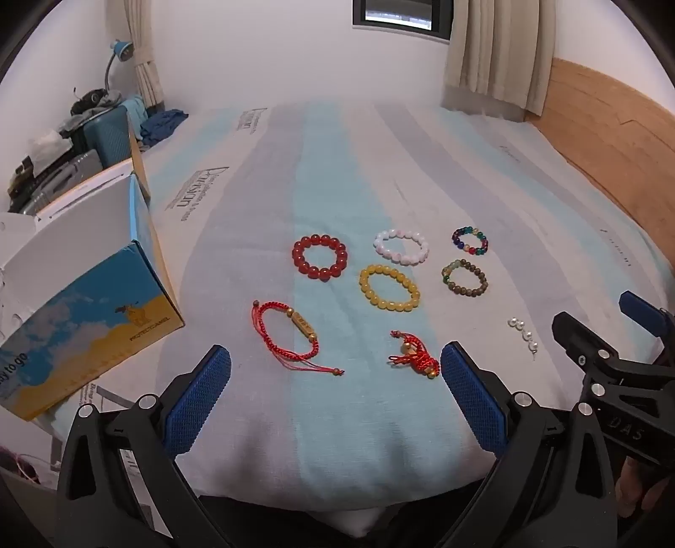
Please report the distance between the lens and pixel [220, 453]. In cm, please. 16.7 cm.
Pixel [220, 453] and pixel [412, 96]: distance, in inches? 56.7 in.
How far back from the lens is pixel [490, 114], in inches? 41.7 in.
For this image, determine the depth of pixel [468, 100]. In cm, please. 101.7 cm.
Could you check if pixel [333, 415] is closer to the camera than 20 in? Yes.
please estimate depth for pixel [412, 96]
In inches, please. 40.4 in.
